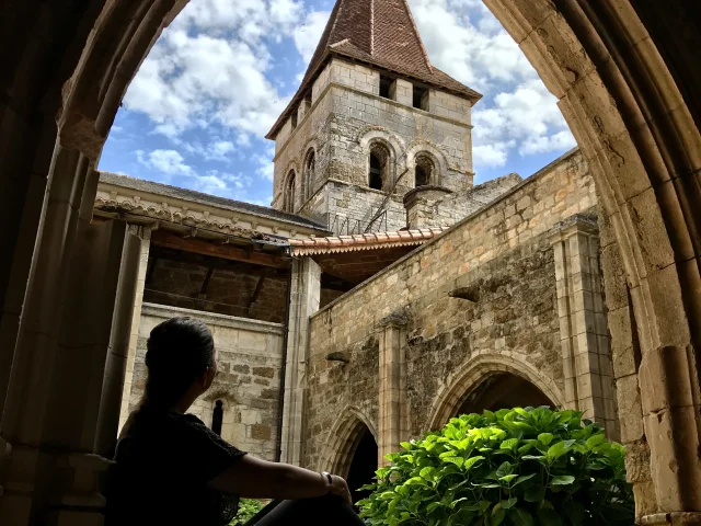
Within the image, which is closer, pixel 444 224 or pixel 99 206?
pixel 99 206

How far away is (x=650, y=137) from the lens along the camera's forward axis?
2734 mm

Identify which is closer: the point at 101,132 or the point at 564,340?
the point at 101,132

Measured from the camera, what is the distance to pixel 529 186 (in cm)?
844

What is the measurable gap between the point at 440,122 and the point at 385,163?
2711mm

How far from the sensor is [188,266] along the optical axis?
1658 cm

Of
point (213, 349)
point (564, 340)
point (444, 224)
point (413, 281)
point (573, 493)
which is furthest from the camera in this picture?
point (444, 224)

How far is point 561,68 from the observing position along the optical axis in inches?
116

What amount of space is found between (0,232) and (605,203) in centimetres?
218

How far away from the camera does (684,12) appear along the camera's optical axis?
8.97 feet

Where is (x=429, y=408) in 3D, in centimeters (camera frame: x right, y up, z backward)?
(100, -183, -961)

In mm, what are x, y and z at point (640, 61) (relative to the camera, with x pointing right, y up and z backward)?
(1044, 724, -2742)

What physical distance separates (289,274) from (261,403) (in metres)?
2.50

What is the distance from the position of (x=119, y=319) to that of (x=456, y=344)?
7.75 metres

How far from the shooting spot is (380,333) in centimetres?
1063

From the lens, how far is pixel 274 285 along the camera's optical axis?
56.4 ft

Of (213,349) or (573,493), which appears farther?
(573,493)

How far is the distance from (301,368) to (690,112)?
1109cm

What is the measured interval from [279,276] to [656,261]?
520 inches

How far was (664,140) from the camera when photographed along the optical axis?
2.71m

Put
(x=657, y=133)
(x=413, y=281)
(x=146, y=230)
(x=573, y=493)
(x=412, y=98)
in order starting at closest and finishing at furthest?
(x=657, y=133) < (x=573, y=493) < (x=413, y=281) < (x=146, y=230) < (x=412, y=98)

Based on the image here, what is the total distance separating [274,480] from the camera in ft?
5.43

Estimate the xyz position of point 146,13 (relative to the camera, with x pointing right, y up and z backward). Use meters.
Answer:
(-0.61, 0.74, -2.26)
